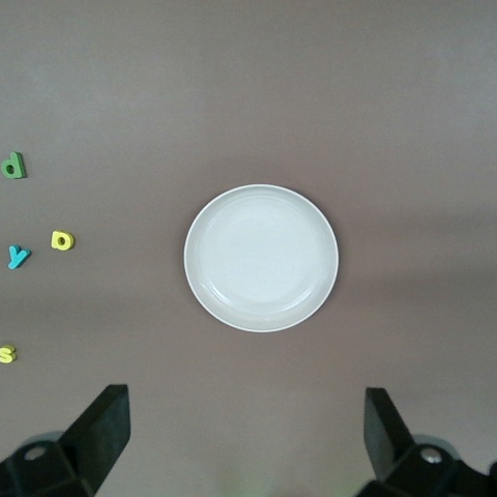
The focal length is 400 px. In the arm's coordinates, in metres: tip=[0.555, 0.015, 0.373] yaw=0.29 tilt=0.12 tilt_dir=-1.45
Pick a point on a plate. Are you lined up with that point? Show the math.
Plate: pixel (261, 251)
Going straight down, the gripper lands at: (271, 229)
Offset right in the picture: about -0.014 m
Offset up in the picture: about -0.029 m
Picture right, in the arm's axes = (cos(yaw), sin(yaw)) = (cos(0.29), sin(0.29)) = (0.958, 0.286)
Picture up, in the arm's axes = (-sin(yaw), cos(yaw)) = (-0.286, 0.958)
Move = offset right * picture right + offset up * picture up = -0.014 * (0.958, 0.286) + (-0.029) * (-0.286, 0.958) = (-0.005, -0.032) m
Target = tip + move = (0.555, 0.015) + (-0.005, -0.032) = (0.550, -0.017) m
Distance to move = sqrt((-0.005)^2 + (-0.032)^2) = 0.032 m
Lined up (within 0.02 m)? 0.032 >= 0.02, so no
